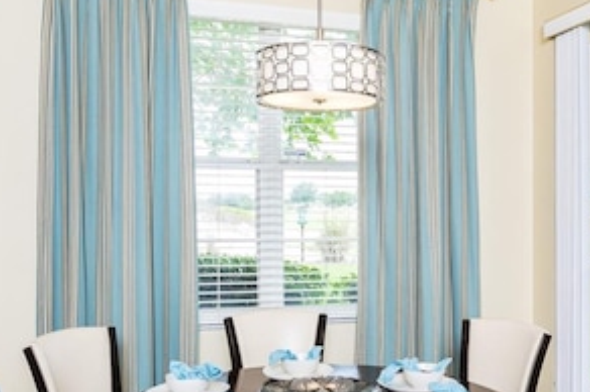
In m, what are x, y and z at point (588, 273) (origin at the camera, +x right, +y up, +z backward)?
(1.48, -0.39, -3.27)

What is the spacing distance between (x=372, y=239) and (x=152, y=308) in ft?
3.61

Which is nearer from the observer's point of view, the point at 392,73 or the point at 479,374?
the point at 479,374

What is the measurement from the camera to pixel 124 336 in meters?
3.09

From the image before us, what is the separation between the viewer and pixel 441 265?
3.44 metres

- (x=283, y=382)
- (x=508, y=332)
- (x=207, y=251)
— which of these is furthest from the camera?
(x=207, y=251)

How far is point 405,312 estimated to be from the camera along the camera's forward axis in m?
3.38

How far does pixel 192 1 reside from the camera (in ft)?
11.0

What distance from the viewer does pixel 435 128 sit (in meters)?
3.43

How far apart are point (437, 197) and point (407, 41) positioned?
81 centimetres

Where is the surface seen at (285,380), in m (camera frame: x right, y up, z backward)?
(-0.02, -0.61, -2.23)

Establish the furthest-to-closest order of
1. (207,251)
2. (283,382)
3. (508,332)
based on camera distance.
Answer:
(207,251) → (508,332) → (283,382)

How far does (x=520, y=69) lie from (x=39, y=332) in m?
2.78

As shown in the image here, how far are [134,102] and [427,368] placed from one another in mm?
1766

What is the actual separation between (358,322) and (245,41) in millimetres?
1510

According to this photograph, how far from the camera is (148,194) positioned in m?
3.15

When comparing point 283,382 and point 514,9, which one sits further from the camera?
point 514,9

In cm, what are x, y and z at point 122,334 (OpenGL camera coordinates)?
(-76, -62, -309)

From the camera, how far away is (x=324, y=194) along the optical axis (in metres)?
3.55

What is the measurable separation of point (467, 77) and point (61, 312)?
227 centimetres

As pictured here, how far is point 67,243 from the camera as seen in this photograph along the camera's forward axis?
3079 millimetres

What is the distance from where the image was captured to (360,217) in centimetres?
341

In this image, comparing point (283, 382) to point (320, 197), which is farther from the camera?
point (320, 197)
